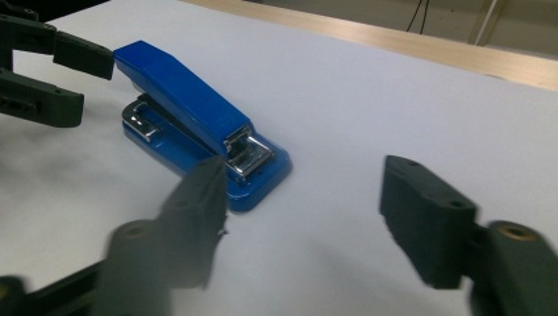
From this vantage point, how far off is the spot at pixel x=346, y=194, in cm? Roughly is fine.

16 centimetres

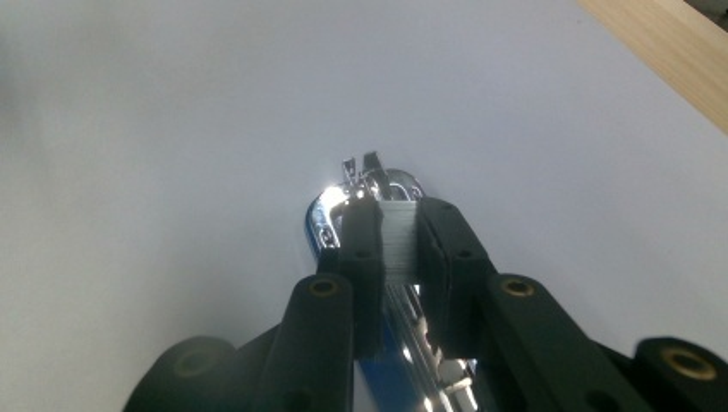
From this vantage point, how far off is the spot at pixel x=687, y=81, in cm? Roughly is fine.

24 centimetres

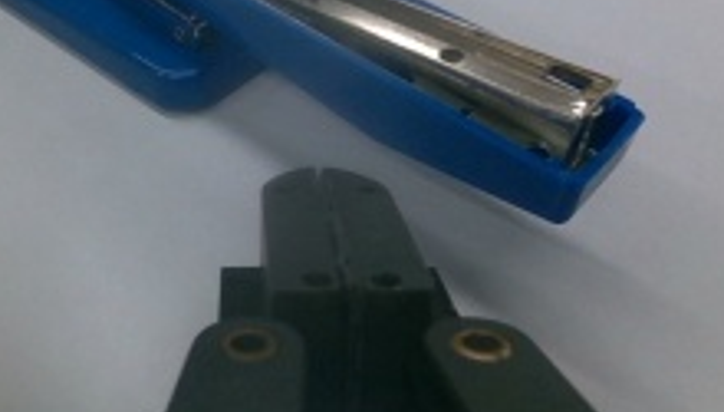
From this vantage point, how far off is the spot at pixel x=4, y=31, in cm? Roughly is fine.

18 centimetres

